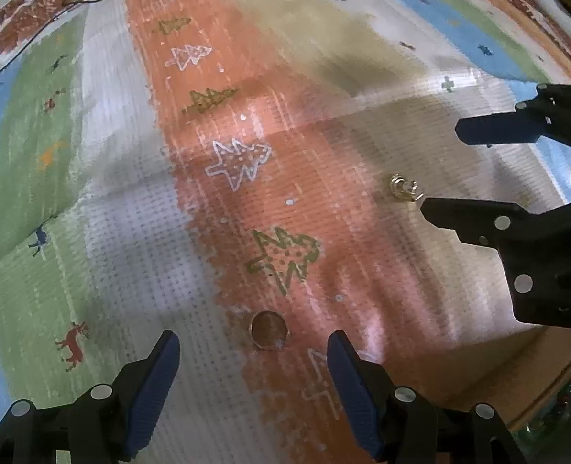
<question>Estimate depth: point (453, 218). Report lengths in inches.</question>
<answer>4.6</answer>
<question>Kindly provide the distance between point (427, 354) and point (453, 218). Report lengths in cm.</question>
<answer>7.6</answer>
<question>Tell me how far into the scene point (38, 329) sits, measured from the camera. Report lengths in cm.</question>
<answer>13.3</answer>
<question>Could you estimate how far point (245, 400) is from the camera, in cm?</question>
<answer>12.3</answer>
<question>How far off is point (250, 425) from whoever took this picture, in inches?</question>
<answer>4.6</answer>
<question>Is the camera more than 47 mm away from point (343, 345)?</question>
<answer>yep</answer>
